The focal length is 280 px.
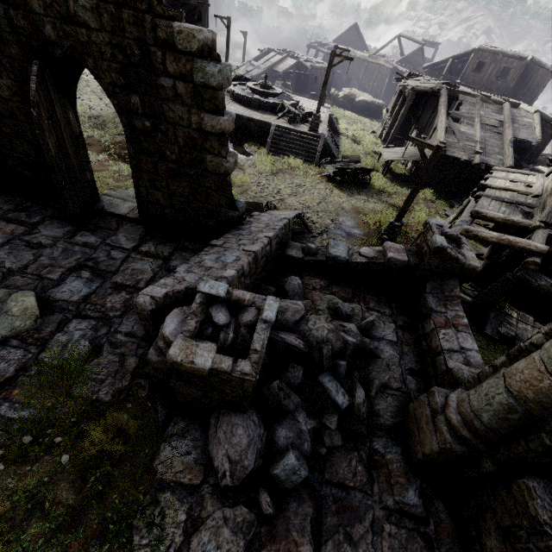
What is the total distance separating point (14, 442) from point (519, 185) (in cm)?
2130

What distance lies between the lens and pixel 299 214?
13.0 meters

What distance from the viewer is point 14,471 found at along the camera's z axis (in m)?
3.96

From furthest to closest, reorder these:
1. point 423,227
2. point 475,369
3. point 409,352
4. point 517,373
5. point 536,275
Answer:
point 536,275, point 423,227, point 409,352, point 475,369, point 517,373

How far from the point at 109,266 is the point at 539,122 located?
29279mm

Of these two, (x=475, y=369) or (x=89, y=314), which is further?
(x=89, y=314)

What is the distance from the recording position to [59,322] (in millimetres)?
5824

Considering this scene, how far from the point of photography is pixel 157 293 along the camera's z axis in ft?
16.5

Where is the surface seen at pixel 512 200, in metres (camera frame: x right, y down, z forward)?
(10.84, -3.46, 12.64)

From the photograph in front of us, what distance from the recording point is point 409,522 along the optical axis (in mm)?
4516

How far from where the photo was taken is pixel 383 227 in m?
14.8

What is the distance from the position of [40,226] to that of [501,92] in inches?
1527

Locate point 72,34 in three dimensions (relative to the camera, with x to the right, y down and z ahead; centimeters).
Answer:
(-426, -508, 579)

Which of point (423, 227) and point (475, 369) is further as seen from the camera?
point (423, 227)

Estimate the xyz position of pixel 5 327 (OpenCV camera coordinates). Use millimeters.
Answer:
(-5300, 1006, 5410)

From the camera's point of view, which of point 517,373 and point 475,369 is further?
point 475,369

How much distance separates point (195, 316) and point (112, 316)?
9.96 ft

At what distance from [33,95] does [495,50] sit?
124ft

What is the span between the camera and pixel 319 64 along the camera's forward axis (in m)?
38.2

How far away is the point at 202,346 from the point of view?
4070 mm

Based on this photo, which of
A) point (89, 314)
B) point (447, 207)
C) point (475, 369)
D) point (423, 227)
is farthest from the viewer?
point (447, 207)

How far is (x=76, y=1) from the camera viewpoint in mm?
5426

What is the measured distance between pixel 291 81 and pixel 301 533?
41864 millimetres
